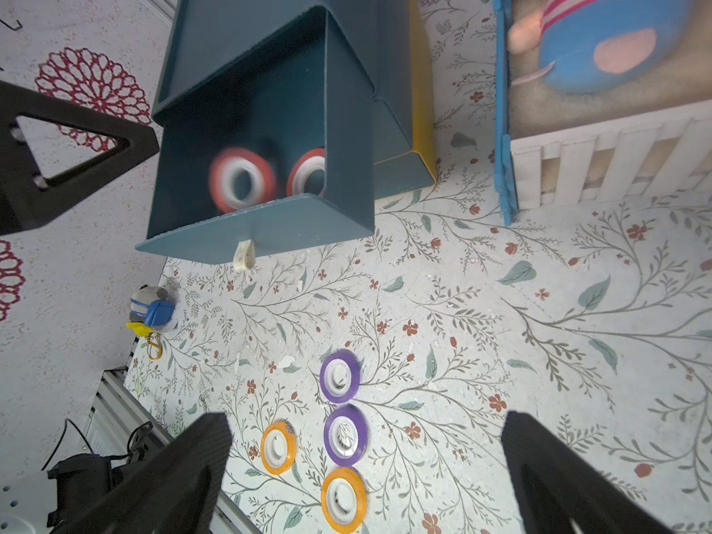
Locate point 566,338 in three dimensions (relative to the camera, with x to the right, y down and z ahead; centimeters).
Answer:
(18.5, 5.9, 25.8)

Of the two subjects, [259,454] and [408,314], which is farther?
[259,454]

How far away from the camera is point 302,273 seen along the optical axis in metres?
0.44

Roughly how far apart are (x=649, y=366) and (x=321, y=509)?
0.35m

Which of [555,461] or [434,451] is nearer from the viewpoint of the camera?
[555,461]

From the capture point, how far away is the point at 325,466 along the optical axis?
13.96 inches

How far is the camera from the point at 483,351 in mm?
292

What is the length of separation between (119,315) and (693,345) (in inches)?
36.12

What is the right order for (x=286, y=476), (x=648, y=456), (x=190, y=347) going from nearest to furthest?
(x=648, y=456) < (x=286, y=476) < (x=190, y=347)

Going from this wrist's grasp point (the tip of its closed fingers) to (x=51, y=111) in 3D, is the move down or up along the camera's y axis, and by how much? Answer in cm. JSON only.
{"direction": "up", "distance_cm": 12.5}

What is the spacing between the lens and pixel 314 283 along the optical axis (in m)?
0.42

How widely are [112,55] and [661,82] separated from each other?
0.85 meters

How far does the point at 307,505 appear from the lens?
35.6cm

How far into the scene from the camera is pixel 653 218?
0.24m

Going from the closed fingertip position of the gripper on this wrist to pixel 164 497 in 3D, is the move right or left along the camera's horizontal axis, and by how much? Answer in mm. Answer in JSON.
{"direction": "left", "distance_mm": 49}

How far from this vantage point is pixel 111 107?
24.16 inches

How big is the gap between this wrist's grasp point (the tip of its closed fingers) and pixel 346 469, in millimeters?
291

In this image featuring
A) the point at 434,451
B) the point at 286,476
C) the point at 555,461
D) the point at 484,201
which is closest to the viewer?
the point at 555,461

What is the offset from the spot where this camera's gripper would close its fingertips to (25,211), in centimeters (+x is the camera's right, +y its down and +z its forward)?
(-16.8, -7.5, 5.7)

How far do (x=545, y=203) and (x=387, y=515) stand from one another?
0.33 meters

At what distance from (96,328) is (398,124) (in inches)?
29.79

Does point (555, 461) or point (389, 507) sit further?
point (389, 507)

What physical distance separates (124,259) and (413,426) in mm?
703

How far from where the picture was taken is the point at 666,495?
0.685 feet

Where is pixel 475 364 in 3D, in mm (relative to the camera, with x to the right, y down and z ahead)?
(118, 89, 293)

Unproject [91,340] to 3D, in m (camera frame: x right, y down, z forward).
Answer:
(-0.565, 0.146, 0.657)

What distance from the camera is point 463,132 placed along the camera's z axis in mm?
352
